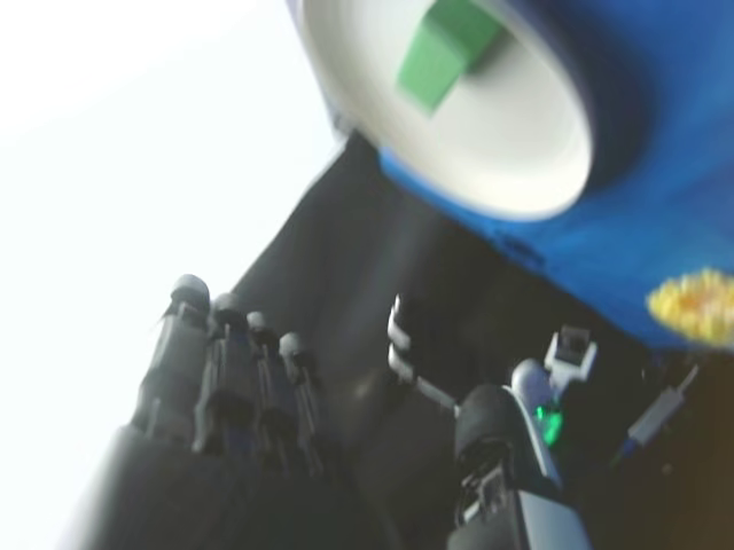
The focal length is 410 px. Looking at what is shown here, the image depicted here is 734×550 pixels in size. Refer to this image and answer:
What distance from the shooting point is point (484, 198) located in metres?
0.265

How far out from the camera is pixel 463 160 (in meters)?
0.266

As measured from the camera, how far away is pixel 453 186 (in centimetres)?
27.4

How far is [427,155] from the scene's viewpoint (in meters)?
0.275

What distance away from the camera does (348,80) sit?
251 mm

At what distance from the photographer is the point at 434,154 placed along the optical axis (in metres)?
0.273
